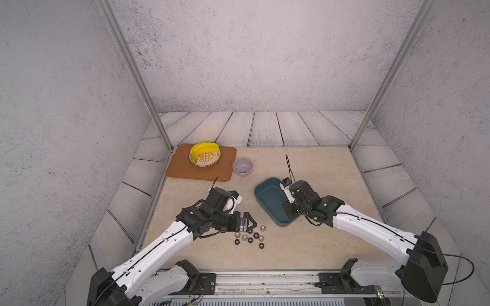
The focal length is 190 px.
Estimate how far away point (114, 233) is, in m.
0.767
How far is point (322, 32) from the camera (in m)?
0.791
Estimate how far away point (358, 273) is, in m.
0.606
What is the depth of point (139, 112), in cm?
94.6
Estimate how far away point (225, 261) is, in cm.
80.6
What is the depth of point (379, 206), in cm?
101.1
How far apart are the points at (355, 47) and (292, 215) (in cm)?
76.8
